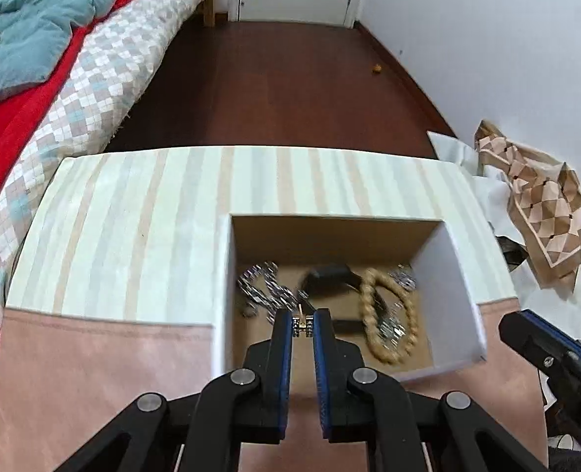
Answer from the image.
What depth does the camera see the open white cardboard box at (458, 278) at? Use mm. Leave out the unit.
209
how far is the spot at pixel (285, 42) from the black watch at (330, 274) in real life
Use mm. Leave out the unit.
1825
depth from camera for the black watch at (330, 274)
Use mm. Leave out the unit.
236
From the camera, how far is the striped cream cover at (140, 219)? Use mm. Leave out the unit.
282
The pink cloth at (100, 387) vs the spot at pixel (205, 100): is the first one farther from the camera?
no
